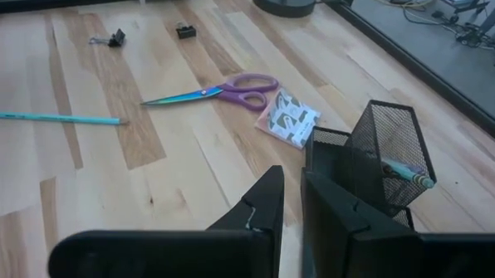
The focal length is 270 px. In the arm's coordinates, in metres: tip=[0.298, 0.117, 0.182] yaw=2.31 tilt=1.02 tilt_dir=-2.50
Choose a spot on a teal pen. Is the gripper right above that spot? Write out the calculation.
Teal pen: pixel (408, 173)
Where the gripper would land: (246, 271)
Gap right in the image ≈ 0.129 m
Gap up in the image ≈ 0.063 m
Image right, in the arm's axes = (cos(yaw), sin(yaw)) = (cos(2.31), sin(2.31)) = (-0.674, 0.739)
Image up, in the arm's axes = (-sin(yaw), cos(yaw)) = (-0.739, -0.674)
Move = gap right × image right + gap up × image up = 0.129 × (-0.674, 0.739) + 0.063 × (-0.739, -0.674) = (-0.134, 0.053) m
New position = tip + move = (0.298, 0.117) + (-0.134, 0.053) = (0.164, 0.170) m
Distance to move = √((-0.134)² + 0.053²) = 0.144 m
Lined up (within 0.02 m)? 0.144 ≥ 0.02, so no
